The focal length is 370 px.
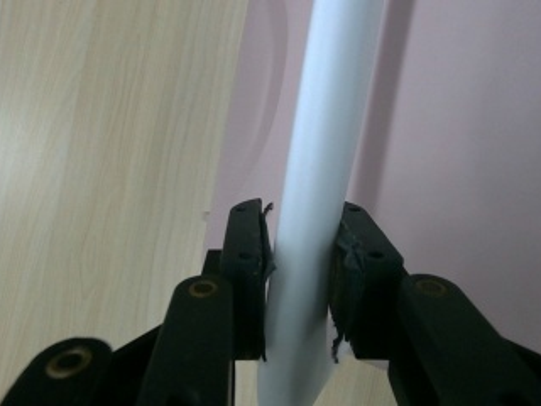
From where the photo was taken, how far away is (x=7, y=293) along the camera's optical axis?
1.223ft

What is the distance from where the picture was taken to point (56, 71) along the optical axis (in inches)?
14.23

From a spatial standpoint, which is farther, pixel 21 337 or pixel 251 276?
pixel 21 337

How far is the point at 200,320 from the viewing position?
65mm

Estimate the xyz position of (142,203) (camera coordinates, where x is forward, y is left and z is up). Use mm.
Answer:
(348, 122, -1)

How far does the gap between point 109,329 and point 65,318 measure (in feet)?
0.161

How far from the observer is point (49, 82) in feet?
1.190

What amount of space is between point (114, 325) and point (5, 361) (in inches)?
5.17

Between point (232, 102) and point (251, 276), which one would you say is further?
point (232, 102)

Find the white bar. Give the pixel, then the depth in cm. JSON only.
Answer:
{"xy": [313, 210], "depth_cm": 9.0}

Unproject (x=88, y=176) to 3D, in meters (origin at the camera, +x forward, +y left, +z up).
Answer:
(0.357, 0.179, 0.026)

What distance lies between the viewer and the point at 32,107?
14.41 inches

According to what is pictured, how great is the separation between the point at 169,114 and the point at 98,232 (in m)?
0.135

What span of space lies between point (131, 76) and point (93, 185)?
0.364 ft

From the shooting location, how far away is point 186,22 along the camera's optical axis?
34.0 cm

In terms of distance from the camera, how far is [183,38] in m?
0.341

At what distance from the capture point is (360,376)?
0.320 m

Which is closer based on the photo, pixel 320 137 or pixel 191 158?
pixel 320 137
